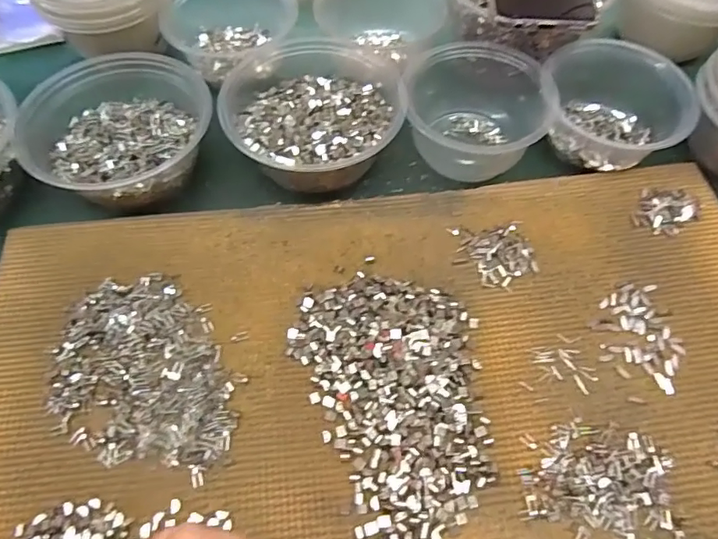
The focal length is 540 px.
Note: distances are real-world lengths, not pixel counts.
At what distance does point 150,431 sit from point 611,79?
1.435 ft

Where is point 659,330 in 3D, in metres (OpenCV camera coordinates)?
(0.195, 0.039, 0.360)

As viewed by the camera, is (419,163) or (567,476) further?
(419,163)

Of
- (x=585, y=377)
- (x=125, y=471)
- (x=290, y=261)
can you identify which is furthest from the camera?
(x=290, y=261)

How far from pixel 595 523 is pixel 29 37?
59.3 cm

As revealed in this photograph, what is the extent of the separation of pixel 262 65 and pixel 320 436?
32.1cm

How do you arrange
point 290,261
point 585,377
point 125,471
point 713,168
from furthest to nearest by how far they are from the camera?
1. point 713,168
2. point 290,261
3. point 585,377
4. point 125,471

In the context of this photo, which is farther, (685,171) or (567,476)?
(685,171)

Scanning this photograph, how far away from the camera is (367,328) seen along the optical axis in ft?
1.130

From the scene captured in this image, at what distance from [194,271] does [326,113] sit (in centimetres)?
15.5

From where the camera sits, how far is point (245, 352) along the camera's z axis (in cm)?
34.9

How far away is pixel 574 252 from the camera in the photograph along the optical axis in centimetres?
39.1

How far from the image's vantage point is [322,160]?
375 mm

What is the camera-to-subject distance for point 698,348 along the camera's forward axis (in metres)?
0.357

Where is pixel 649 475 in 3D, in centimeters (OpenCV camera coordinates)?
(16.2, 11.4, 31.5)

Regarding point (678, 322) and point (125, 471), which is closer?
point (125, 471)

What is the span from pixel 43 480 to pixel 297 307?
6.80 inches

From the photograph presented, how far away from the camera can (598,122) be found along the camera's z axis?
1.501 ft

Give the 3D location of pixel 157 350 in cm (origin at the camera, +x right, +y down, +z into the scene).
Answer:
(-12.7, 5.1, 34.5)

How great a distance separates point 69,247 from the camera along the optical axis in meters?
0.389

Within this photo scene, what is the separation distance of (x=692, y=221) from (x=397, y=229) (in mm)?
217

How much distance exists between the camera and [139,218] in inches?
15.55

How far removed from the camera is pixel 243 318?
36.1 centimetres
